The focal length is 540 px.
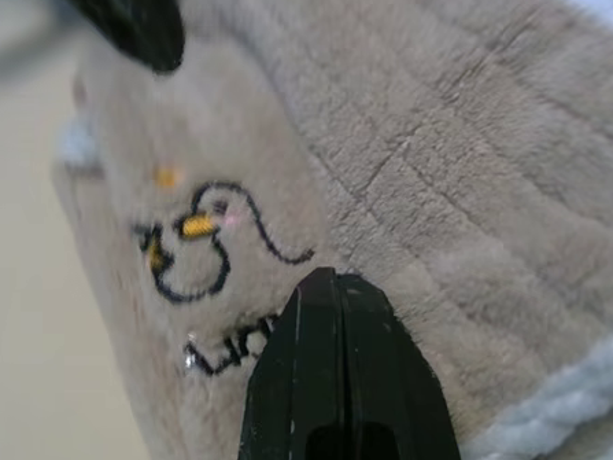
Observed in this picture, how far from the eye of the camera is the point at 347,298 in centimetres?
10.7

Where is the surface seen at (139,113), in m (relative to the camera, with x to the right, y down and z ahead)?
(-0.043, -0.030, 0.139)

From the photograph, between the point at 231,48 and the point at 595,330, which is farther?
the point at 231,48

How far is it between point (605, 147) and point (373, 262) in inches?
2.37

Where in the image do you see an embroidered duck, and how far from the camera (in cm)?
(195, 234), 12.1 cm

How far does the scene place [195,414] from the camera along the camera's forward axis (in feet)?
0.347

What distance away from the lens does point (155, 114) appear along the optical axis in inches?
5.48

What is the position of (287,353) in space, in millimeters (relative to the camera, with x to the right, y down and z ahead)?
(-3, 21, 92)

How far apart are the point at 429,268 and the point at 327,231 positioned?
25 mm

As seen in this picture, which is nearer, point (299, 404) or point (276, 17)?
point (299, 404)

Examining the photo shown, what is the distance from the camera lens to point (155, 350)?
0.368 feet

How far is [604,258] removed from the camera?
0.116 meters

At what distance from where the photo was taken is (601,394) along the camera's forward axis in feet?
0.338

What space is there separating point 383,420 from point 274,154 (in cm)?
7.9

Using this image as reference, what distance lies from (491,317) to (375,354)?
3.5cm

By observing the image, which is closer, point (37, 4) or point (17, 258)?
point (17, 258)

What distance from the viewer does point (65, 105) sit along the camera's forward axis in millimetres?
162

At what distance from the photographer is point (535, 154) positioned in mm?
131
